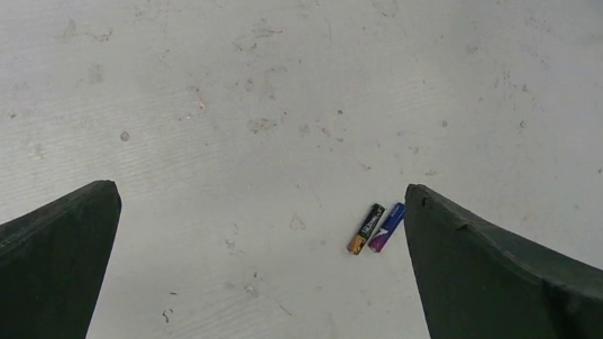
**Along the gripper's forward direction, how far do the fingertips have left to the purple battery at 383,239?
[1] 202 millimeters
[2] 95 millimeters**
2

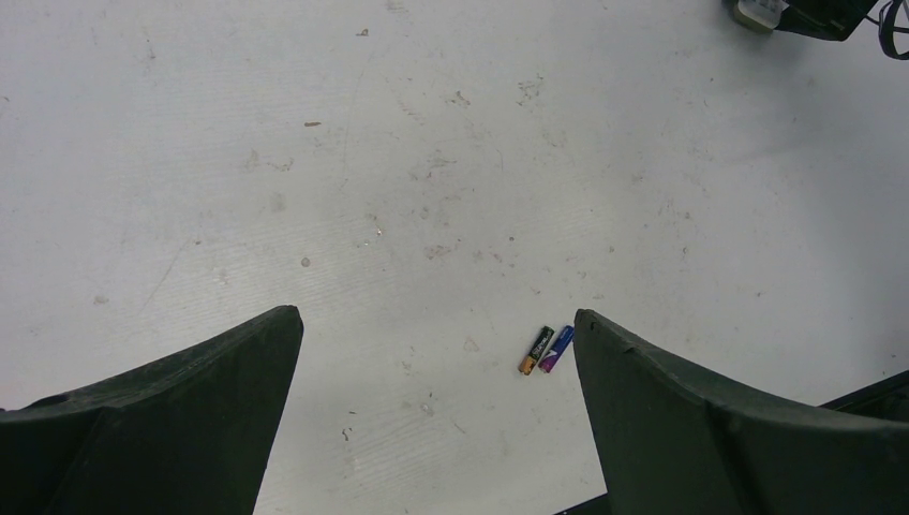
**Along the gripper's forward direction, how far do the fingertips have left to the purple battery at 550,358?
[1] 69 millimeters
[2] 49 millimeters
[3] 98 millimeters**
3

